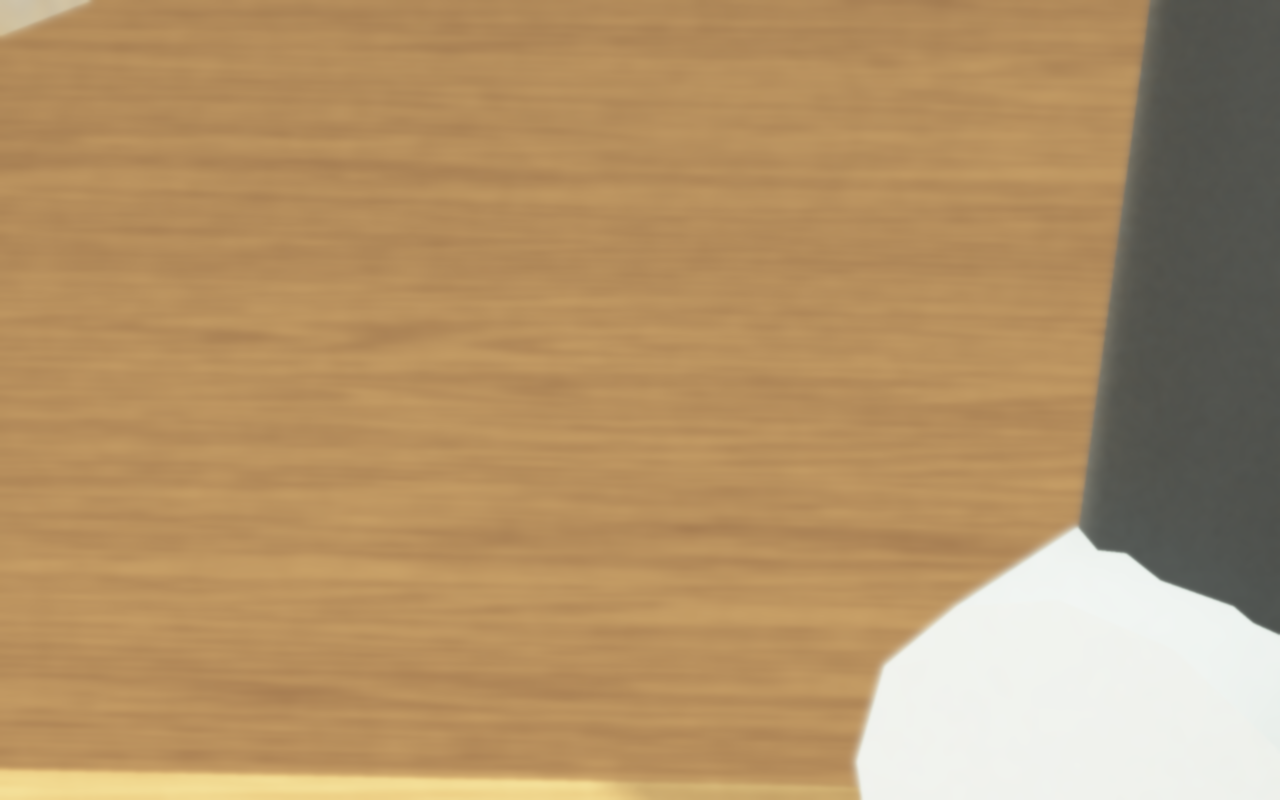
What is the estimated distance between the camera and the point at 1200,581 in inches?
19.18

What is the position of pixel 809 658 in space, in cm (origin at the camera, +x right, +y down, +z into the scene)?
(9.0, 13.7, 208.1)

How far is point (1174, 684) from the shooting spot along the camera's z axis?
479 millimetres

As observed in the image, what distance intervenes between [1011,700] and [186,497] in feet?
5.767

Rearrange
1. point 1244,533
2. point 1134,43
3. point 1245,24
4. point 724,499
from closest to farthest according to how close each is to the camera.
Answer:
point 1245,24 → point 1244,533 → point 724,499 → point 1134,43

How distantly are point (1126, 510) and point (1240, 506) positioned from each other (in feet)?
0.064

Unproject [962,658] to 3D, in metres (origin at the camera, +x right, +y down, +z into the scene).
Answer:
(0.041, 0.033, 0.502)

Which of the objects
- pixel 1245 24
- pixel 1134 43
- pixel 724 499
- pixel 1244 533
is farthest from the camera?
pixel 1134 43

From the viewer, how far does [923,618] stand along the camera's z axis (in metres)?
2.116

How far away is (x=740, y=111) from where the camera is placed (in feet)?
8.856

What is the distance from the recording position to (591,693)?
205.0 centimetres

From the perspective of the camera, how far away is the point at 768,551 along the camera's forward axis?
2.178m

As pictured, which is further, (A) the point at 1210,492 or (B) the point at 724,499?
(B) the point at 724,499

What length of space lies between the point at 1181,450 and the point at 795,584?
1669 millimetres

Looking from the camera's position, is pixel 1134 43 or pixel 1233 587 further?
pixel 1134 43

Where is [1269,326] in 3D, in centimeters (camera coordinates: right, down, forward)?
(7.5, -0.9, 46.6)

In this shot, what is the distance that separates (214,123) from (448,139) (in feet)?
0.534

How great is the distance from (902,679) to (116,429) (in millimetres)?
1821

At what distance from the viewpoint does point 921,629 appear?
2.106 metres

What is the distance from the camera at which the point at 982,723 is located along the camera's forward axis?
50.4cm

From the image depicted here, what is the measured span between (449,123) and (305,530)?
0.553 m

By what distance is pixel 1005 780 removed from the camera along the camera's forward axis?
505mm
